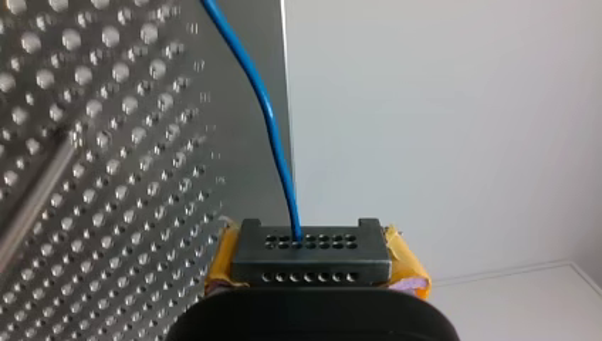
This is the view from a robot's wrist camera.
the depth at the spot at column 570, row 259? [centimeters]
141.7

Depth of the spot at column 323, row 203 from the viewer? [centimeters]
106.1

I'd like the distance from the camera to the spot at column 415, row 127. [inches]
40.3

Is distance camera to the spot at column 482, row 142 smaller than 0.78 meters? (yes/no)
No.

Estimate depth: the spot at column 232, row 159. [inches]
11.0

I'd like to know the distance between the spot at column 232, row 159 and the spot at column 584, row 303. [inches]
55.1

